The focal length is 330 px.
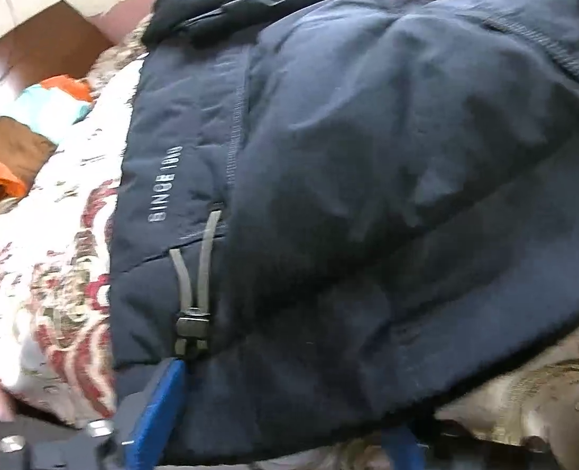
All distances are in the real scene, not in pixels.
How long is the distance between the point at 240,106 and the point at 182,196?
64mm

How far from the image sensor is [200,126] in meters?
0.178

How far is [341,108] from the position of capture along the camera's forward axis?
0.101 m

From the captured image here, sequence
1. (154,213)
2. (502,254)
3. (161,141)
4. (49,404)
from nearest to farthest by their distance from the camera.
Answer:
(502,254), (154,213), (161,141), (49,404)

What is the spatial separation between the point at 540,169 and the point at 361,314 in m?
0.074

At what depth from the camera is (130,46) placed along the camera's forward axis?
1063 mm

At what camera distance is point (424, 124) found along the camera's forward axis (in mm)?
91

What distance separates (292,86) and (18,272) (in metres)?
0.437

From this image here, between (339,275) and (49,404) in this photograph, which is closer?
(339,275)

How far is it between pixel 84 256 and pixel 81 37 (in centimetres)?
149.5

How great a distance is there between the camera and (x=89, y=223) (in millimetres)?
187

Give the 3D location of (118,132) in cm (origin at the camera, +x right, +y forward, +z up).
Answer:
(-13.5, 23.0, 8.7)

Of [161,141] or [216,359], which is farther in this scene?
[161,141]

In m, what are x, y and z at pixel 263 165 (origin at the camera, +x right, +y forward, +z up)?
(-0.009, 0.112, 0.024)

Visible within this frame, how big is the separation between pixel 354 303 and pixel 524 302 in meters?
0.050

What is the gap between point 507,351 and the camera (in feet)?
0.219

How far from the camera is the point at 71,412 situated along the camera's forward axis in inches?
8.06

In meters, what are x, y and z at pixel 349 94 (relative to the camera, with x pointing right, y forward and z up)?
(0.020, 0.103, 0.048)

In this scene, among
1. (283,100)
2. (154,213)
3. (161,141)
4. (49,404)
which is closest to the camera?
(283,100)

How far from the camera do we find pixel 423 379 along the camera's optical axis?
76 millimetres

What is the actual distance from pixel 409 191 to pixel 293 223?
36 millimetres

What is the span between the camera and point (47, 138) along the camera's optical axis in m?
0.676

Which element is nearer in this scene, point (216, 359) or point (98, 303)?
point (216, 359)
